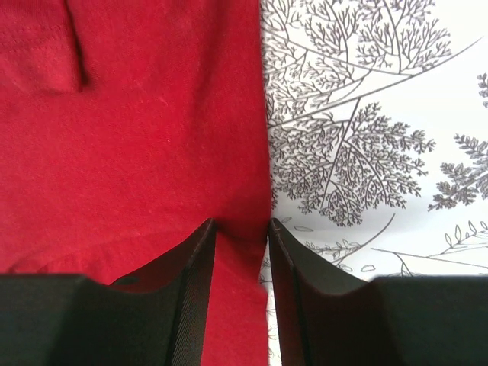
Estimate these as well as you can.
from the fingertips, is the red cloth at 117,165 under 37 millimeters away
Write 1 for yes and 0 for no.

0

